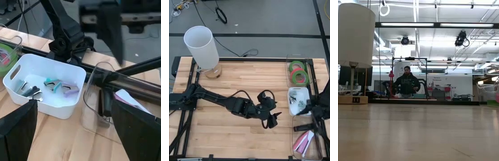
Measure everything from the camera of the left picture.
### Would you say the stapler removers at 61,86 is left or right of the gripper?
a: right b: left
b

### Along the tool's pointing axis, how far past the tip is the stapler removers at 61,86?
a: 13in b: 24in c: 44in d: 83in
a

